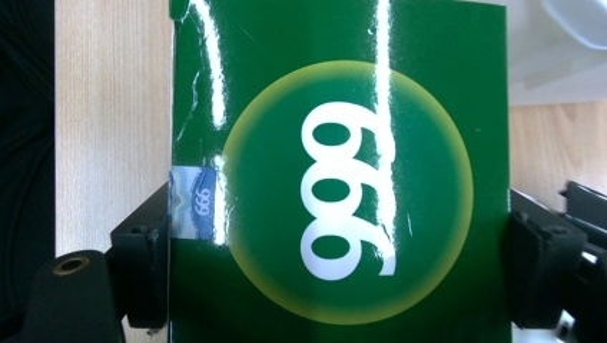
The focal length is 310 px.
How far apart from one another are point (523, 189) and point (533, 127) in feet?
0.148

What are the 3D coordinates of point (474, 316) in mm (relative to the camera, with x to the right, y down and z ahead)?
(34, 29, 61)

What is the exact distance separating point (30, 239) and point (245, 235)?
0.292 metres

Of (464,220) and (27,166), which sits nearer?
(464,220)

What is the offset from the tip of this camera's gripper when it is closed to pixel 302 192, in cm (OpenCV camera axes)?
(-0.9, -0.3, -5.5)

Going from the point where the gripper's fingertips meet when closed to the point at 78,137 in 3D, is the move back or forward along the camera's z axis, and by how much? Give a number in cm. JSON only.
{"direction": "forward", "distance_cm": 7.4}

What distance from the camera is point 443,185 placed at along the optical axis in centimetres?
6.0

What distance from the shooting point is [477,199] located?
0.200ft

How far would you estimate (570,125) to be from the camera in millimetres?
224

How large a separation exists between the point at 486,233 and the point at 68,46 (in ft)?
0.785

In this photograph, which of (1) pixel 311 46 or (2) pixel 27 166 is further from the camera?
(2) pixel 27 166

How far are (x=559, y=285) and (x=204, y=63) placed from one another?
0.081 metres

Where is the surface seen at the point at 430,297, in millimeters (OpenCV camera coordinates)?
(24, 24, 59)

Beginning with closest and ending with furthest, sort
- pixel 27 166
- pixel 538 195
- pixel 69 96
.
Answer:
pixel 69 96
pixel 538 195
pixel 27 166

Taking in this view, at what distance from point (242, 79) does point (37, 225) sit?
0.966 feet

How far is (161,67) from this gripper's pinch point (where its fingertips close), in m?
0.147

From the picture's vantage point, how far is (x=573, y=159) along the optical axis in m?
0.222

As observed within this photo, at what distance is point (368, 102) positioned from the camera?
0.059 metres

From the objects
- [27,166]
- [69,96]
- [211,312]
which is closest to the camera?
[211,312]

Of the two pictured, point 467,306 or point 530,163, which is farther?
point 530,163

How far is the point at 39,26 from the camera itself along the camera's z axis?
27.1 centimetres

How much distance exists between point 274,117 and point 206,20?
23 mm

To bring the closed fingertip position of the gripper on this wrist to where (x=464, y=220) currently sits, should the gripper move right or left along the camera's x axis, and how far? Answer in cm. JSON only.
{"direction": "right", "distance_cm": 2.3}

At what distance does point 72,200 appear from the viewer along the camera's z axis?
0.604 feet

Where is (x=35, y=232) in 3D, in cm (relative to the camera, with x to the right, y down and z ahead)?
(-22.1, 5.1, 25.5)

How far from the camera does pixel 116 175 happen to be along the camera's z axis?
7.39 inches

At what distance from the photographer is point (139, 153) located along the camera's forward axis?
19.0 cm
